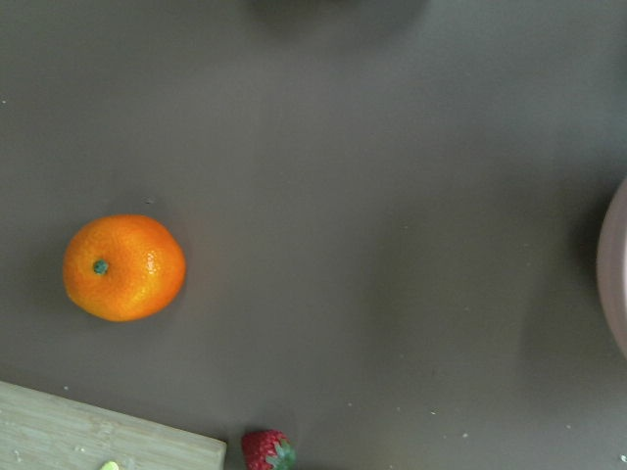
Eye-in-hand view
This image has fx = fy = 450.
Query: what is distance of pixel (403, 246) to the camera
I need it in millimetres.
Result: From the viewpoint of this photo, pixel (403, 246) is 309 mm away.
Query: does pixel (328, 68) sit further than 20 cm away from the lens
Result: yes
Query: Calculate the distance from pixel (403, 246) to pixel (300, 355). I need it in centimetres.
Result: The vector from pixel (403, 246) to pixel (300, 355) has a length of 10.5 cm.
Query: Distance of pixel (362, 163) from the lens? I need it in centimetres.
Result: The camera sees pixel (362, 163) at a depth of 31.3 cm.
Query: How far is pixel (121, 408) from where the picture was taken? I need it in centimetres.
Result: The distance from the camera to pixel (121, 408) is 33.4 cm.
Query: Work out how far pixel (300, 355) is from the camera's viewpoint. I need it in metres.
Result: The camera is separated from pixel (300, 355) by 0.318 m.
